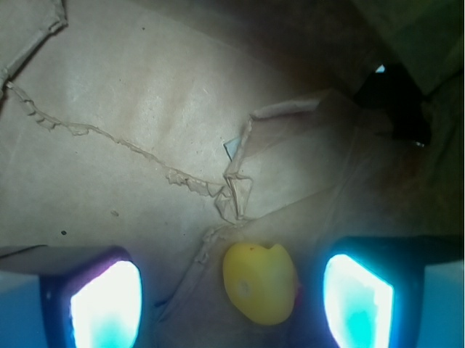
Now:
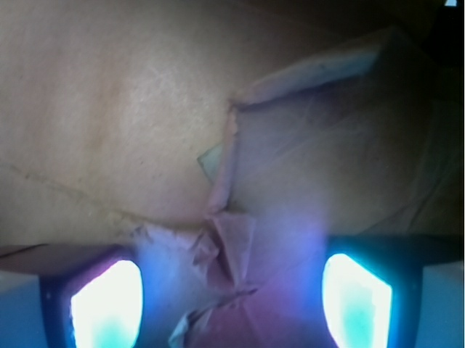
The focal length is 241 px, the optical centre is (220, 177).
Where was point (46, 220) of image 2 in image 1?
[126, 170]
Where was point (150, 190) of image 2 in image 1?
[194, 159]
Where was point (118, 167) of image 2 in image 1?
[177, 143]
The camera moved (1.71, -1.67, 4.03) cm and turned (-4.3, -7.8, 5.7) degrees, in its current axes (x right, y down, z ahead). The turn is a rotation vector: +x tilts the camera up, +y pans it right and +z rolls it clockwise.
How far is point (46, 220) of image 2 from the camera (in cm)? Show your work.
Same point in image 1: (126, 170)
Lens distortion: too large to triangulate
Depth ~ 5.3 cm
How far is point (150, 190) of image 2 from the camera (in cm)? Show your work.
Same point in image 1: (194, 159)
Lens distortion: small
Corrected for the turn = (194, 159) rotated by (4.3, 7.8, -5.7) degrees = (224, 142)
Parallax in x = 224 - 150 = 74 px
Pixels from centre = 224 - 220 = 4 px
Depth = (focal length * move right - pixels from centre * move ahead) / parallax = (241 * 1.71 - 4 * 4.03) / 74 = (412.11 - 16.12) / 74 = 395.99 / 74 = 5.4 cm
